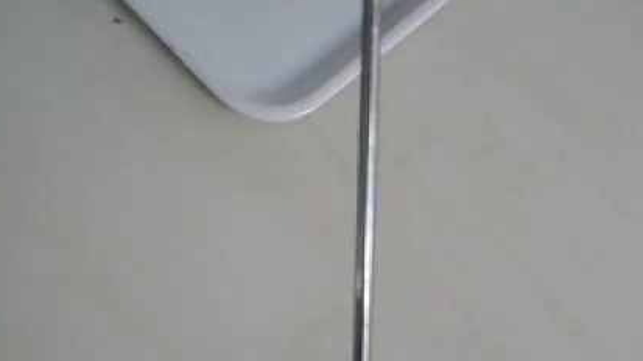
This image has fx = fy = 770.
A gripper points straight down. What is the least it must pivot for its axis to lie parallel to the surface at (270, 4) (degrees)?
about 90 degrees
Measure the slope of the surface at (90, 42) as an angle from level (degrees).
about 0 degrees
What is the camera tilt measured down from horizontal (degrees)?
about 70 degrees
